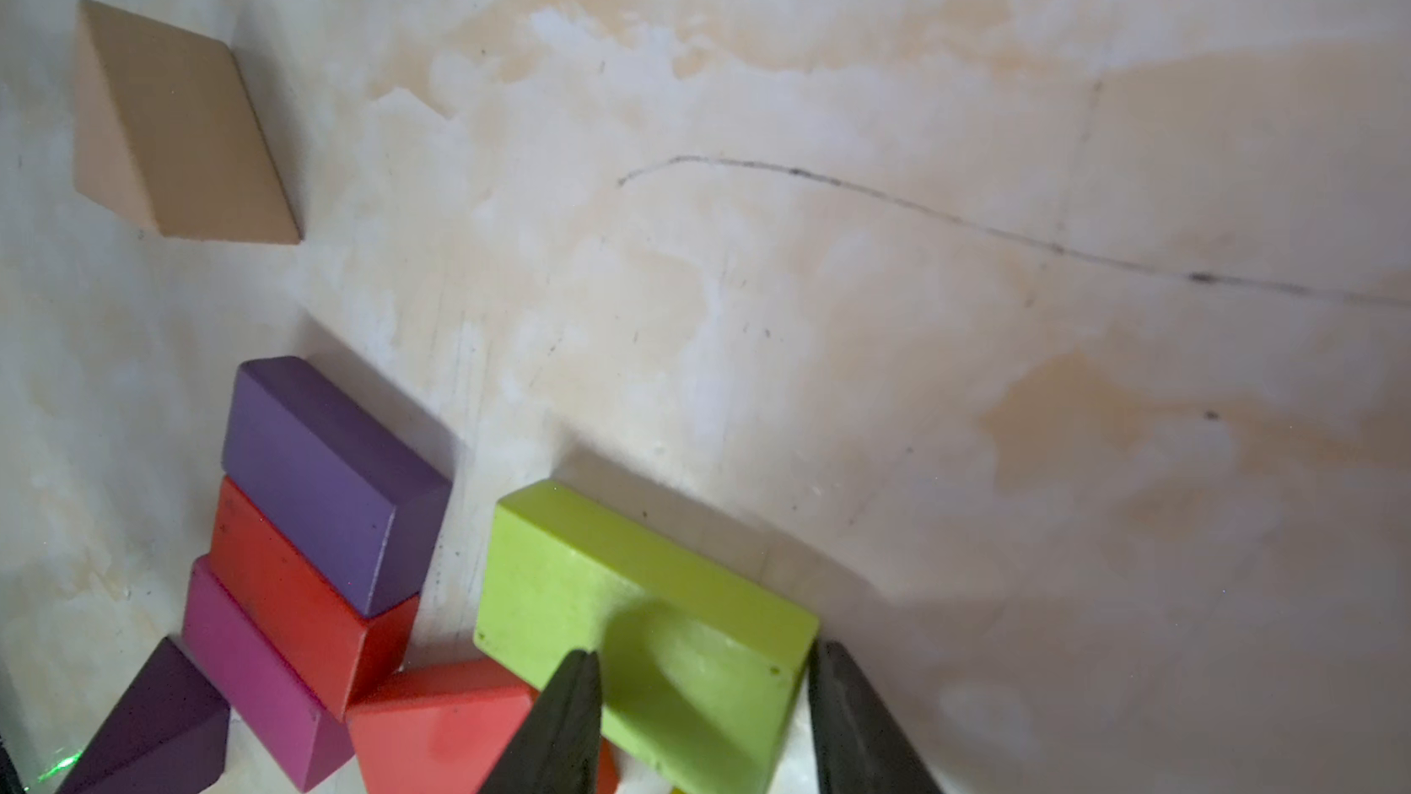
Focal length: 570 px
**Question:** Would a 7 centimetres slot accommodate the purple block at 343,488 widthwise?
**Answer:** yes

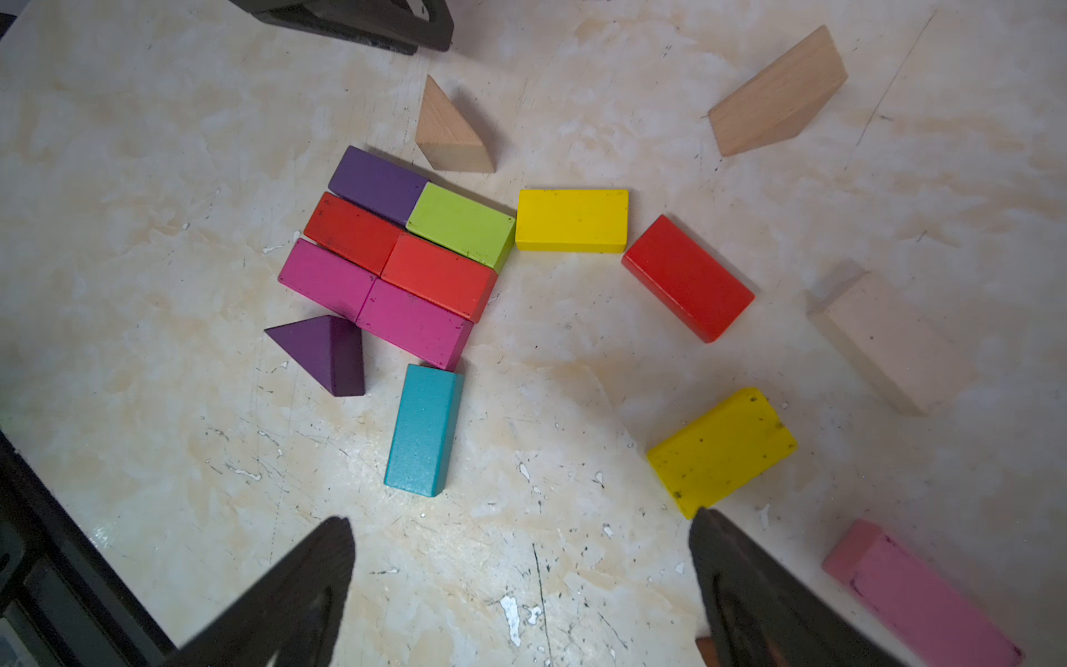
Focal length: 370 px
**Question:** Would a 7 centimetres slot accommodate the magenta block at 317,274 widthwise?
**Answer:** yes

